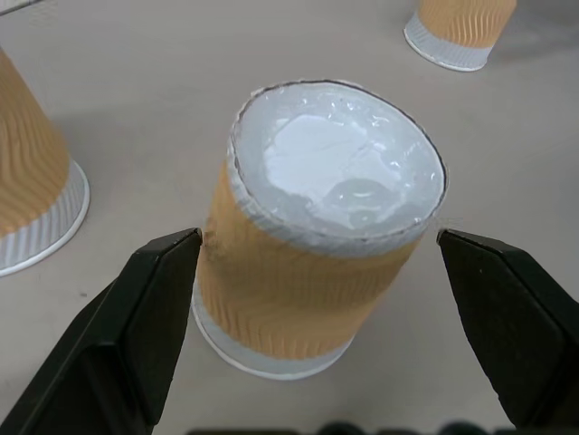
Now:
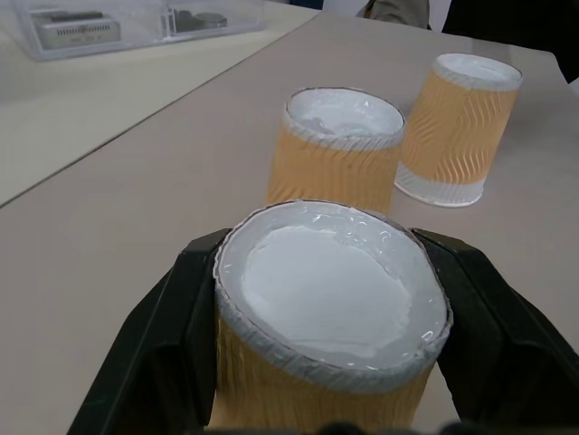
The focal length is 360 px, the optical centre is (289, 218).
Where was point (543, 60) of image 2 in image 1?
out of view
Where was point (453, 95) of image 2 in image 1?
out of view
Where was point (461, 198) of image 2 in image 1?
[466, 62]
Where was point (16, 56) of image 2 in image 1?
out of view
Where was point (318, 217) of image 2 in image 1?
moved
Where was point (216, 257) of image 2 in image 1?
on the gripper
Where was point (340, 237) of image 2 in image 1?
moved
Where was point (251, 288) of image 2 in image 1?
moved
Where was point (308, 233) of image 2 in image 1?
moved
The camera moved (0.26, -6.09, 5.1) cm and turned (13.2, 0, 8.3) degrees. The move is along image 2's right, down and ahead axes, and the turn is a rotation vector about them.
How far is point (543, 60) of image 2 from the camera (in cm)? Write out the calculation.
Match in image 1: out of view, so can't triangulate
Depth by eye ≈ 60.2 cm
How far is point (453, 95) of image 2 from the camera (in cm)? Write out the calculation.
Match in image 1: out of view, so can't triangulate
Depth by eye ≈ 21.7 cm
